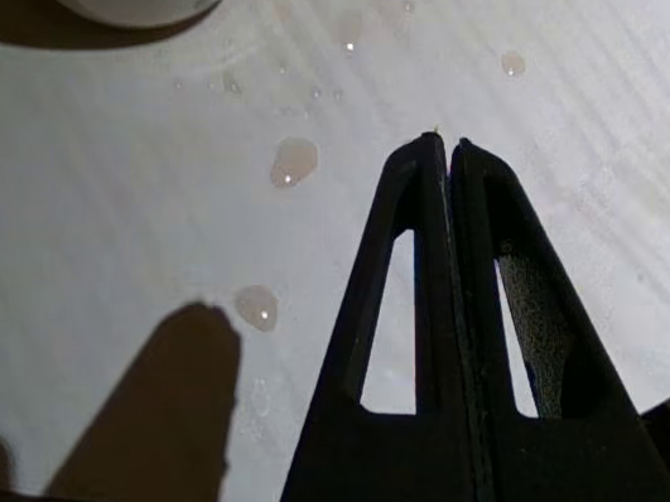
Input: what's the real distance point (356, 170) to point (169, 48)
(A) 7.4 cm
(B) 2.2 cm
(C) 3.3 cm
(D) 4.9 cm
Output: A
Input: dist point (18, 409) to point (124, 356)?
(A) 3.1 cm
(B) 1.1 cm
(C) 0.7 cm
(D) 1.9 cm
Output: A
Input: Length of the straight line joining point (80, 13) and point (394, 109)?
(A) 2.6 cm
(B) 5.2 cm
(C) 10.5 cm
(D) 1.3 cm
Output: C
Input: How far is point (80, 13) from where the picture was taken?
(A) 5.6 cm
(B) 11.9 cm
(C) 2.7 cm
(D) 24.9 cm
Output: D
